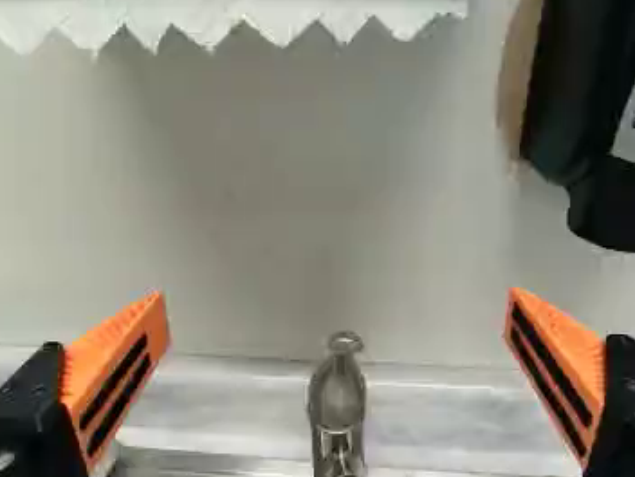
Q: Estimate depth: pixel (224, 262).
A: About 44.1 cm.
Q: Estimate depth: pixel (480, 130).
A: About 33.6 cm.
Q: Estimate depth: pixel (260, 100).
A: About 34.6 cm.
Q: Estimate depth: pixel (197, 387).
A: About 50.5 cm.
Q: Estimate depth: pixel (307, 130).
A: About 35.4 cm.
